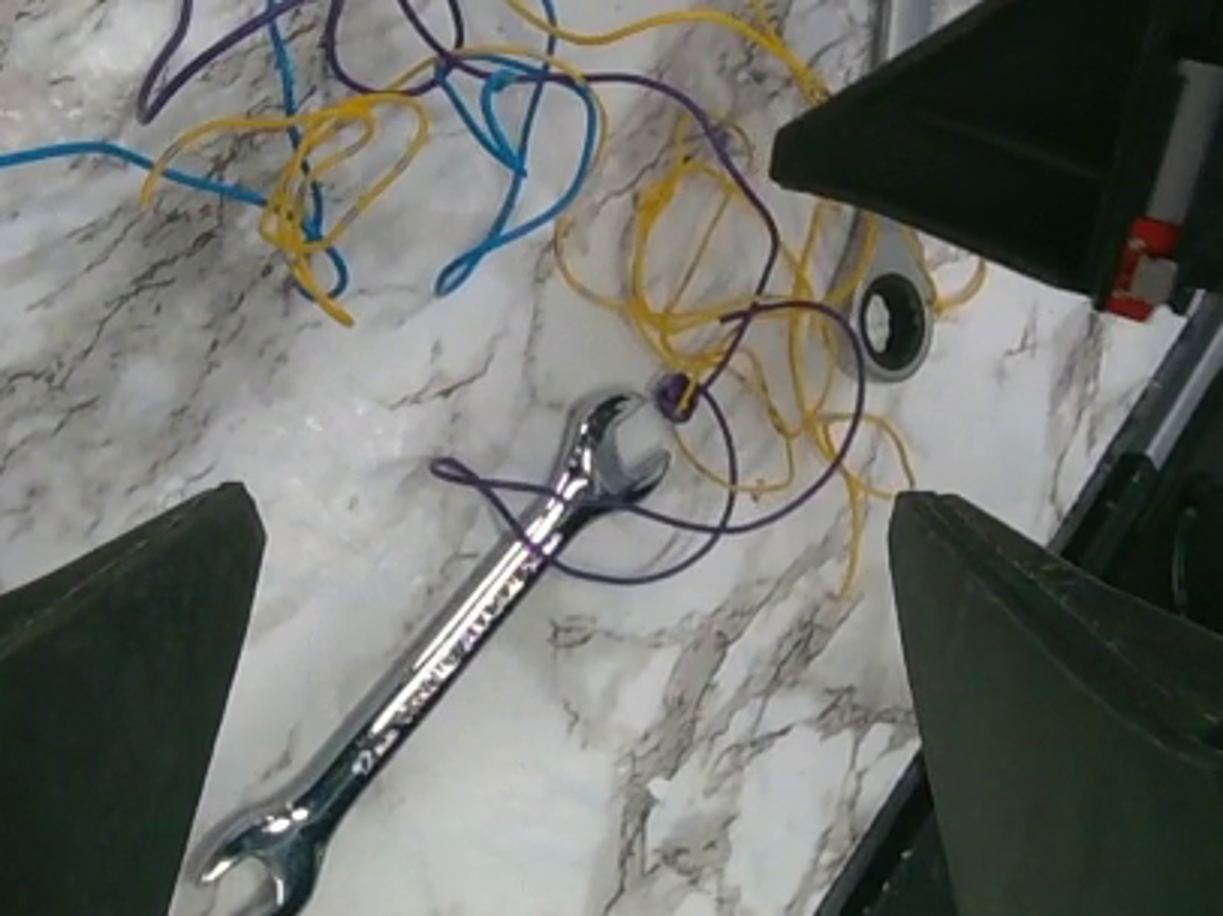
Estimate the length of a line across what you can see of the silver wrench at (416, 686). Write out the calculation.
Physical span ≈ 12.5 cm
Opposite edges: (263, 869), (622, 442)
Apparent span = √((622 − 263)² + (869 − 442)²) = 558 px
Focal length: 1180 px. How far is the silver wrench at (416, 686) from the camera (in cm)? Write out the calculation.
Depth = focal length × physical span / apparent span = 1180 × 12.5 / 558 = 26.4 cm
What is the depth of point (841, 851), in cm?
34.5
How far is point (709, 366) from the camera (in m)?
0.32
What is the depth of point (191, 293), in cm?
24.0
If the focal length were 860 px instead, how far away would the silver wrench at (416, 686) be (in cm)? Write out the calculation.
Depth = focal length × physical span / apparent span = 860 × 12.5 / 558 = 19.3 cm
